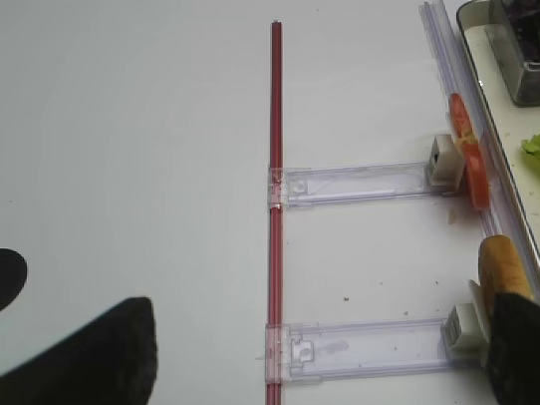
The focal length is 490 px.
left or right to line up w/ the tomato slice @ (474, 165)?
a. left
b. right
b
Would a 0.09 m advance of the TCP along its approach vector fall short of the tomato slice @ (474, 165)?
a. Yes
b. No
a
